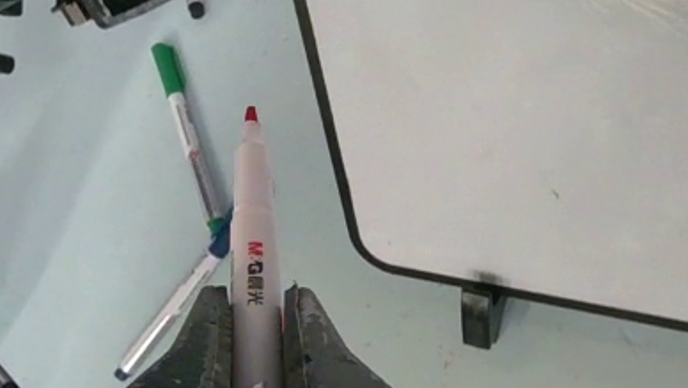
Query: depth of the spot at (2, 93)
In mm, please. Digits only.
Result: 580
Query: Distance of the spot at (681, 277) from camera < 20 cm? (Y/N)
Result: N
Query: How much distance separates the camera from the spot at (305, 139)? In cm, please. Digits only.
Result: 44.1
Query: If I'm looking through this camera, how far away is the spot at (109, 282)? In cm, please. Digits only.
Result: 48.2
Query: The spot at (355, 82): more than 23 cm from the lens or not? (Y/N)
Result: Y
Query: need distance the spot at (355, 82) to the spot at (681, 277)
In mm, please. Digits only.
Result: 147
